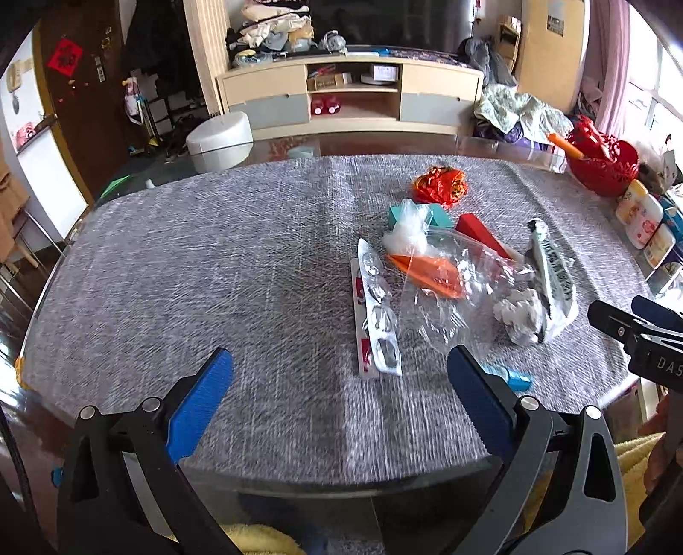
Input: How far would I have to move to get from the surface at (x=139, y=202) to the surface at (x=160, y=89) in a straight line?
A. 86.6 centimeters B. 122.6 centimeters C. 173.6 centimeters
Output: C
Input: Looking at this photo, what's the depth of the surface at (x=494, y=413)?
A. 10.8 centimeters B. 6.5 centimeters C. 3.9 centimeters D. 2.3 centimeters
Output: B
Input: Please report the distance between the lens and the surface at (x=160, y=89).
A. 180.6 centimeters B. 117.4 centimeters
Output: B
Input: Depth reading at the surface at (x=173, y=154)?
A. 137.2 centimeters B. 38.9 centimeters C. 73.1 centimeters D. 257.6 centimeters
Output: A
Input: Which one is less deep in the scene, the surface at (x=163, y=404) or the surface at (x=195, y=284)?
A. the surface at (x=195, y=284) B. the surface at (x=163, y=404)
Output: B
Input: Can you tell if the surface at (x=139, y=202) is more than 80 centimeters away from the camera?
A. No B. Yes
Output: A
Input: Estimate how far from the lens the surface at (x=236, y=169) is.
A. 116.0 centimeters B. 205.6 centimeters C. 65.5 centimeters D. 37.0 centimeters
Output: D
